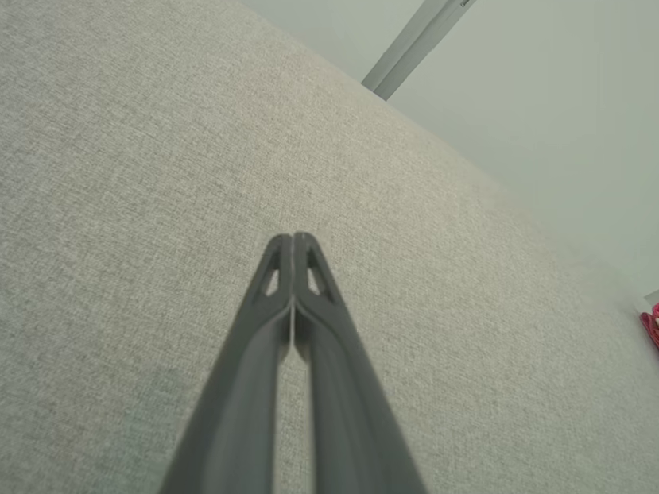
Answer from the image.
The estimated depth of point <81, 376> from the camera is 12.4 cm.
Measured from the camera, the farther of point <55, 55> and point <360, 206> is point <360, 206>.
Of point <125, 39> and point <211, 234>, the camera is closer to point <211, 234>.
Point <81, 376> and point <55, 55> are 16.4 cm apart.
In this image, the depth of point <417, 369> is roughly 21.6 cm.
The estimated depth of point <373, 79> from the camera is 74.0 cm.
